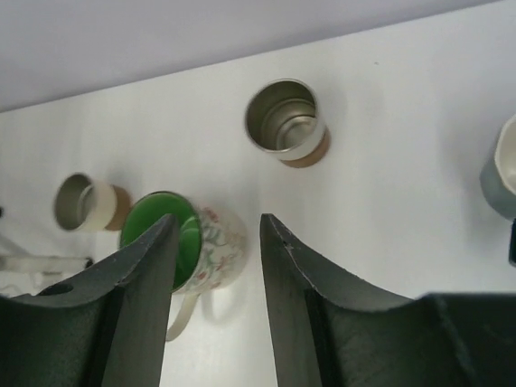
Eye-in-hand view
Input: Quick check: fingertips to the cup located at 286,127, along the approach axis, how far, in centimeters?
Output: approx. 23 cm
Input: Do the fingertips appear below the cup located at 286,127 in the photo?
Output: yes
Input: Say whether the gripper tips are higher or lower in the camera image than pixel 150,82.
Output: lower
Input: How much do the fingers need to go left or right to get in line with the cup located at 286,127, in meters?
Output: right by 0.07 m
